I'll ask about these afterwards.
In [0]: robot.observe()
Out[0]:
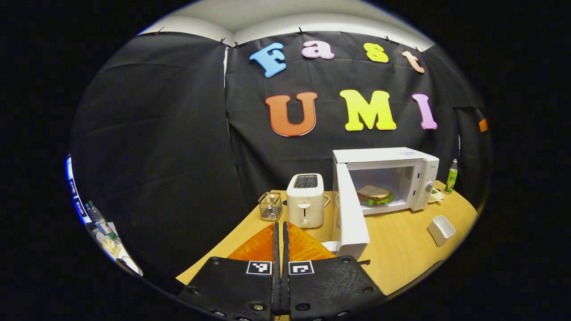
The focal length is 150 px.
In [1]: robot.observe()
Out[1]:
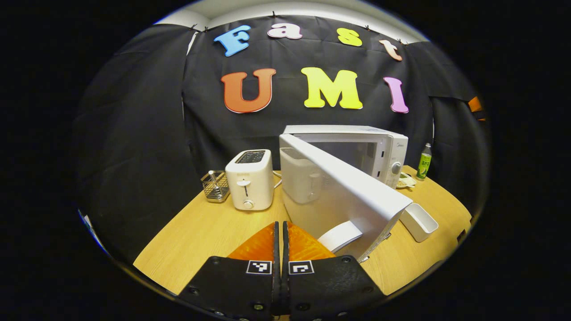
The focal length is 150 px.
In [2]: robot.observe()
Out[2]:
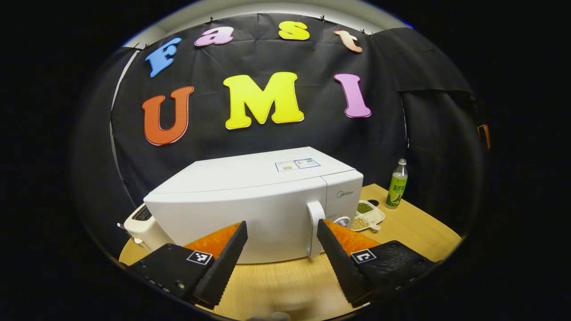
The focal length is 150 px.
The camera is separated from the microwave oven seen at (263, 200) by one hundred eighty millimetres.
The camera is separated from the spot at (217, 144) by five hundred thirty-six millimetres.
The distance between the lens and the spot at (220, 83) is four hundred seventy-nine millimetres.
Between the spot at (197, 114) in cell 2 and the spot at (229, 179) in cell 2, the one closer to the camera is the spot at (229, 179) in cell 2.
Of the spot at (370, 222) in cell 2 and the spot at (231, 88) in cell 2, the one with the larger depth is the spot at (231, 88) in cell 2.
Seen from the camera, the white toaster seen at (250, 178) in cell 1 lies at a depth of three hundred fifty-three millimetres.
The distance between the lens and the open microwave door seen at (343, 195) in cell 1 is one hundred twenty-one millimetres.
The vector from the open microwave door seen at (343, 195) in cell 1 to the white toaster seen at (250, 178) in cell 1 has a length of two hundred seventy-two millimetres.
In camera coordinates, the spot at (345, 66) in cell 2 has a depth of five hundred fifty-nine millimetres.
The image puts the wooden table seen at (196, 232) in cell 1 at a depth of two hundred eighty-nine millimetres.
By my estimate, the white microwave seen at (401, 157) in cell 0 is three hundred fifty-one millimetres from the camera.
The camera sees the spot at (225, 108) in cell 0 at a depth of seven hundred forty-two millimetres.
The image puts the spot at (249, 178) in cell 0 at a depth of eight hundred forty-eight millimetres.
